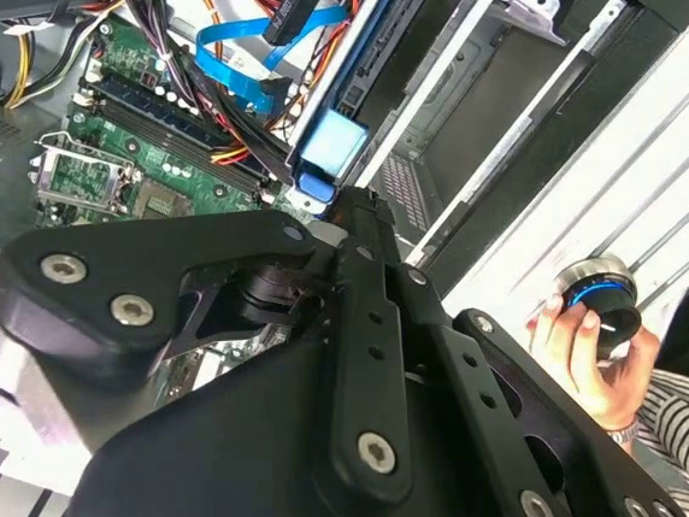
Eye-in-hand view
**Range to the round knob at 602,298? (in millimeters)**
409

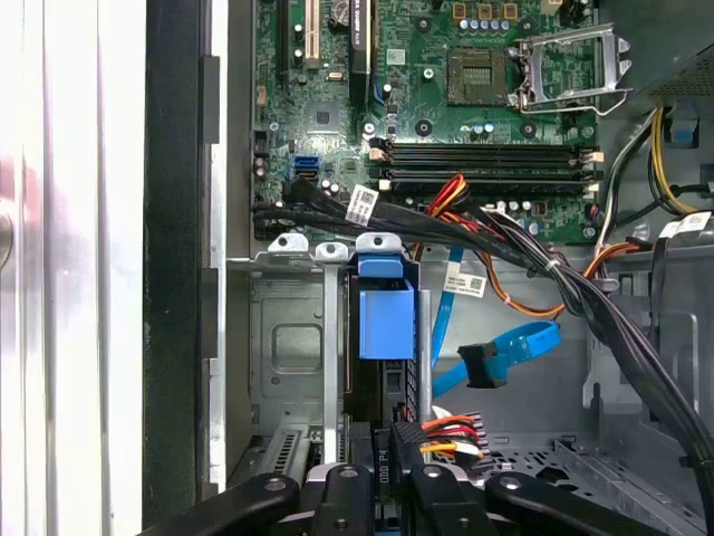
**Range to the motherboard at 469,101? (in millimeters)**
312

